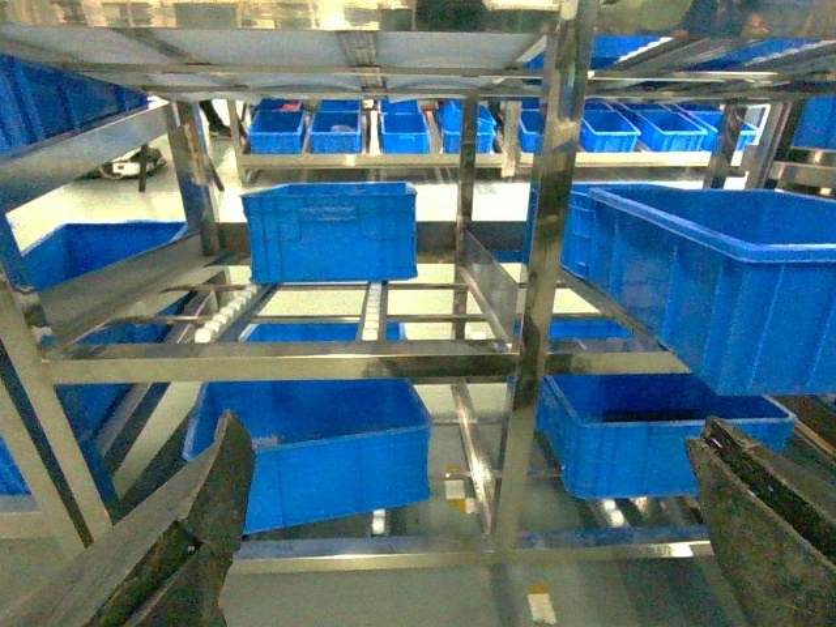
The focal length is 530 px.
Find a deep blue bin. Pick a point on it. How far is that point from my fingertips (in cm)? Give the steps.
Where the fingertips would meet: at (473, 446), depth ≈ 10.0 cm
Deep blue bin: at (323, 231), depth ≈ 96.0 cm
Ahead = object depth - fingertip depth = 96.0 - 10.0 = 86.0 cm
Right of the fingertips ≈ -19.8 cm
Down from the fingertips ≈ -19.5 cm
Total distance = √(ahead² + right² + down²) = √(86.0² + (-19.8)² + (-19.5)²) = 90.4 cm
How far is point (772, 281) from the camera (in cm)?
52.2
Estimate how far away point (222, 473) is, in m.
0.09
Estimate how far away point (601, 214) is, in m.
0.92
